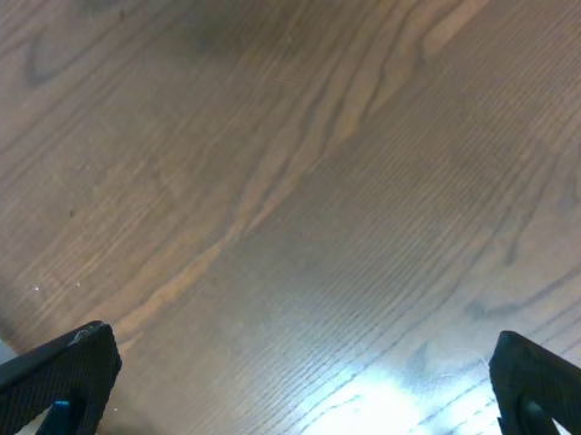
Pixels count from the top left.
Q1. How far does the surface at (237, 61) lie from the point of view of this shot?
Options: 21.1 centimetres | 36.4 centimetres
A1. 36.4 centimetres

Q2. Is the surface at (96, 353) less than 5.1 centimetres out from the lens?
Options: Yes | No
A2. No

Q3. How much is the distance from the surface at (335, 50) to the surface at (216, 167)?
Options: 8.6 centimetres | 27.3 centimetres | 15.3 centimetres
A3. 15.3 centimetres

